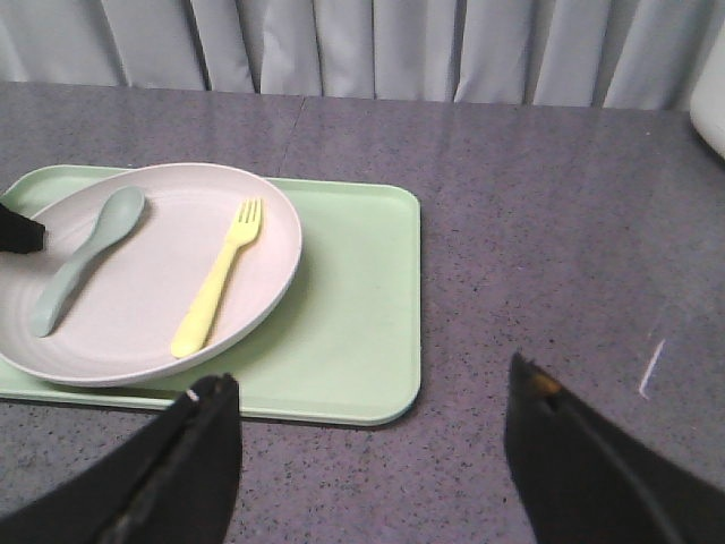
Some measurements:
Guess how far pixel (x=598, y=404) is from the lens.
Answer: 357 mm
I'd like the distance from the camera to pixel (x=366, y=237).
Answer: 487 mm
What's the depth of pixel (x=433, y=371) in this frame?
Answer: 375 mm
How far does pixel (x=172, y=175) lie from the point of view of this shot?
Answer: 499 mm
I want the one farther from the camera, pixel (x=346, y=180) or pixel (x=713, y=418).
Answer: pixel (x=346, y=180)
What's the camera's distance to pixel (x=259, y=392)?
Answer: 356 mm
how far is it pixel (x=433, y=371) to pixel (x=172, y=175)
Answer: 291 mm
